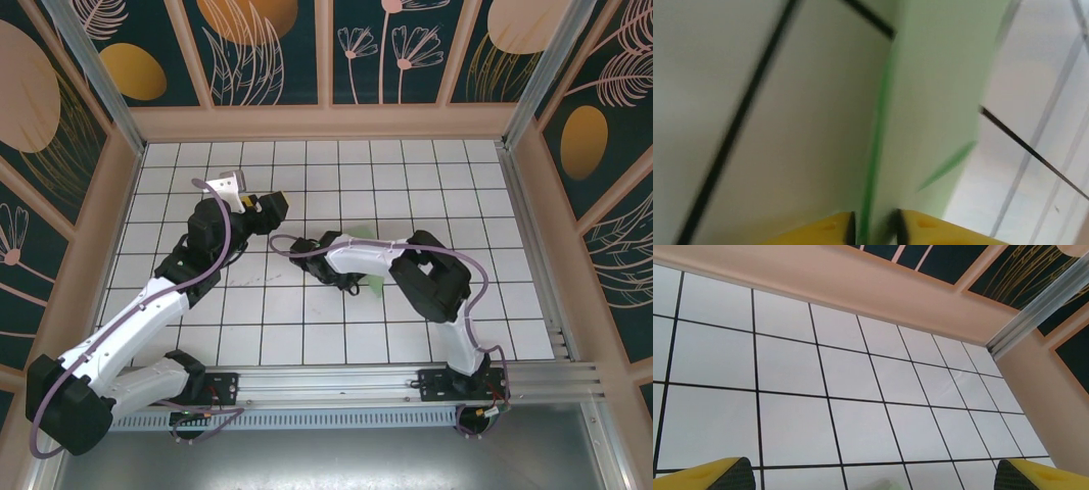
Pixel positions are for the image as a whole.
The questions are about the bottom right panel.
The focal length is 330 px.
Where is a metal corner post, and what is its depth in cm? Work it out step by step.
Pixel: (1054, 294)
Edge pixels: (1058, 277), (1075, 296)
Size in the image = √((1075 - 1058)² + (296 - 277)²) = 25 px
Physical size ≈ 5.9 cm
Distance = focal length × physical size / size in the image = 330 × 5.9 / 25 = 77.9 cm
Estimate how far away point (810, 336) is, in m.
0.530
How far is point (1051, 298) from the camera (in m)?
0.797
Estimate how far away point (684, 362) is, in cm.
38.6
